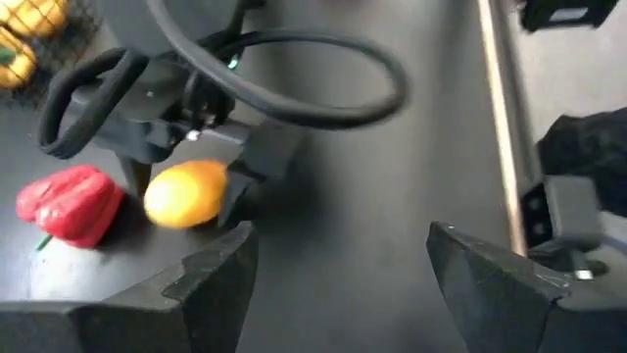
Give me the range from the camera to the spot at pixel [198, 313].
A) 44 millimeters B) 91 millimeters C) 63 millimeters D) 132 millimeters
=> C
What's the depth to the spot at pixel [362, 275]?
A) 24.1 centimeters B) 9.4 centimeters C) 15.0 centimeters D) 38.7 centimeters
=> A
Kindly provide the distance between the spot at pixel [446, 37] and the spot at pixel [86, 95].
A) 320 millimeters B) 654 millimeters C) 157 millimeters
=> A
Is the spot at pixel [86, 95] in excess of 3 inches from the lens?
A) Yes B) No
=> A
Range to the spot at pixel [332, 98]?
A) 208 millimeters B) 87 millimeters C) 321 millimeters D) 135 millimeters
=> C
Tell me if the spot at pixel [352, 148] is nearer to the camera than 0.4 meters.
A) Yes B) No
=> A
